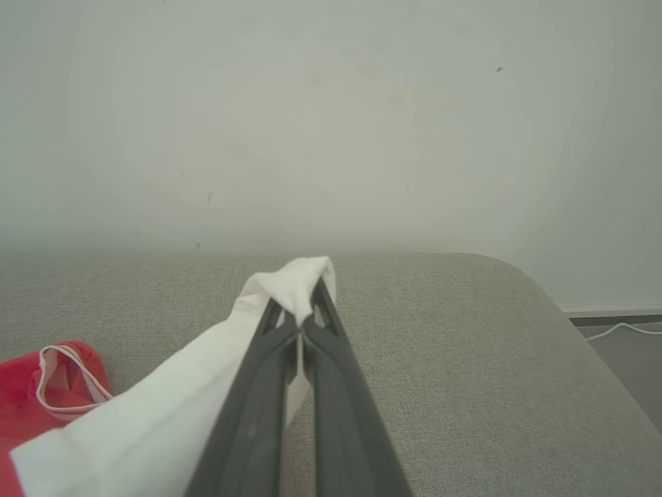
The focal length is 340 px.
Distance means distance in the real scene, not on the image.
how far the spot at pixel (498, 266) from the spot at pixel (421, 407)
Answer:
about 26.7 centimeters
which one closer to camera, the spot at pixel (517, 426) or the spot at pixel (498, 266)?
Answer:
the spot at pixel (517, 426)
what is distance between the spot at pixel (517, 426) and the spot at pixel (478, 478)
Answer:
about 6.2 centimeters
